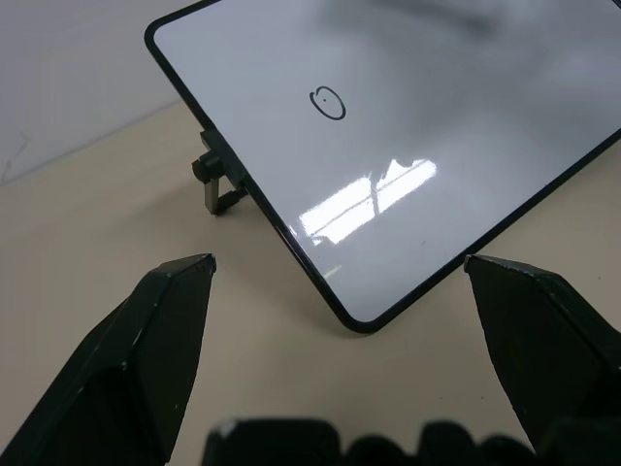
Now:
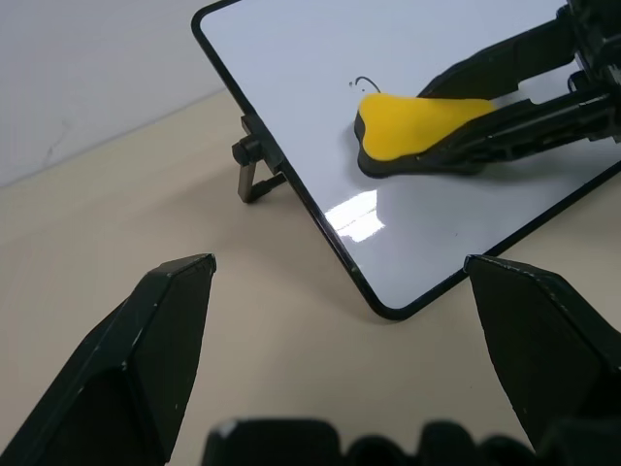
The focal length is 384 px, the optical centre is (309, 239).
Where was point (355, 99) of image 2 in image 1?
[316, 110]
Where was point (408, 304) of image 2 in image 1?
[378, 316]
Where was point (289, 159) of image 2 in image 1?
[251, 175]
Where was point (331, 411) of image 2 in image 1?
hidden
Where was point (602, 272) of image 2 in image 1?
[563, 274]
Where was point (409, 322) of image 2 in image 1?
[380, 335]
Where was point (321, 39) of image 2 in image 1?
[280, 50]
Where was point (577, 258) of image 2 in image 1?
[540, 261]
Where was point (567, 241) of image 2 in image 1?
[529, 244]
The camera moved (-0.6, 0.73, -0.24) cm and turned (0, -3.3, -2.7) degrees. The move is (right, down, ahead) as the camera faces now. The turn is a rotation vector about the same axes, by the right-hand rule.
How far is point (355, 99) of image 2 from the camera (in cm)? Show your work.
Match in image 1: (316, 110)
Lens distortion: small
Without the rotation = (316, 110) rotated by (0, 3.3, 2.7) degrees = (344, 111)
Disparity in y = 111 − 99 = 12 px
Pixels from centre = 111 − 239 = -128 px
Depth = (focal length × move down − pixels from centre × move ahead) / disparity = (384 × 0.73 − (-128) × (-0.24)) / 12 = (280.32 − 30.72) / 12 = 249.6 / 12 = 20.8 cm
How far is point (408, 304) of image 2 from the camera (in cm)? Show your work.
Match in image 1: (378, 316)
Lens distortion: small
Without the rotation = (378, 316) rotated by (0, 3.3, 2.7) degrees = (397, 321)
Disparity in y = 321 − 304 = 17 px
Pixels from centre = 321 − 239 = 82 px
Depth = (focal length × move down − pixels from centre × move ahead) / disparity = (384 × 0.73 − 82 × (-0.24)) / 17 = (280.32 − (-19.68)) / 17 = 300 / 17 = 17.6 cm
